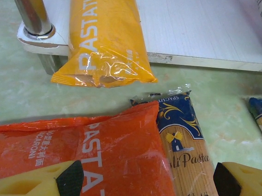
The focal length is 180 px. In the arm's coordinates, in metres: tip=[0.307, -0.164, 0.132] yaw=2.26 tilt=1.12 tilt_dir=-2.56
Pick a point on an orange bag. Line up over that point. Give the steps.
Orange bag: at (106, 149)
Where the gripper would land: (133, 180)
Error right in the image: about -0.025 m
Error up in the image: about 0.022 m
Image right, in the arm's axes = (cos(yaw), sin(yaw)) = (cos(2.26), sin(2.26)) = (-0.636, 0.772)
Image up, in the arm's axes = (-sin(yaw), cos(yaw)) = (-0.772, -0.636)
Move = error right * image right + error up * image up = -0.025 * (-0.636, 0.772) + 0.022 * (-0.772, -0.636) = (-0.001, -0.033) m
Goal = tip + move = (0.307, -0.164) + (-0.001, -0.033) = (0.306, -0.197) m
Distance to move = sqrt((-0.001)^2 + (-0.033)^2) = 0.033 m
Already lined up (within 0.02 m)? 0.033 >= 0.02, so no
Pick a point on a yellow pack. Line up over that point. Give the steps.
Yellow pack: at (104, 39)
Where the gripper would land: (133, 180)
Error right in the image: about -0.040 m
Error up in the image: about 0.108 m
Image right, in the arm's axes = (cos(yaw), sin(yaw)) = (cos(2.26), sin(2.26)) = (-0.636, 0.772)
Image up, in the arm's axes = (-sin(yaw), cos(yaw)) = (-0.772, -0.636)
Move = error right * image right + error up * image up = -0.040 * (-0.636, 0.772) + 0.108 * (-0.772, -0.636) = (-0.058, -0.100) m
Goal = tip + move = (0.307, -0.164) + (-0.058, -0.100) = (0.249, -0.264) m
Distance to move = sqrt((-0.058)^2 + (-0.100)^2) = 0.116 m
Already lined up (within 0.02 m)? 0.116 >= 0.02, so no
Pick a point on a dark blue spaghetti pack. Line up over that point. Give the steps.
Dark blue spaghetti pack: at (189, 163)
Where the gripper would land: (133, 180)
Error right in the image: about 0.059 m
Error up in the image: about 0.025 m
Image right, in the arm's axes = (cos(yaw), sin(yaw)) = (cos(2.26), sin(2.26)) = (-0.636, 0.772)
Image up, in the arm's axes = (-sin(yaw), cos(yaw)) = (-0.772, -0.636)
Move = error right * image right + error up * image up = 0.059 * (-0.636, 0.772) + 0.025 * (-0.772, -0.636) = (-0.057, 0.030) m
Goal = tip + move = (0.307, -0.164) + (-0.057, 0.030) = (0.250, -0.134) m
Distance to move = sqrt((-0.057)^2 + 0.030^2) = 0.064 m
Already lined up (within 0.02 m)? 0.064 >= 0.02, so no
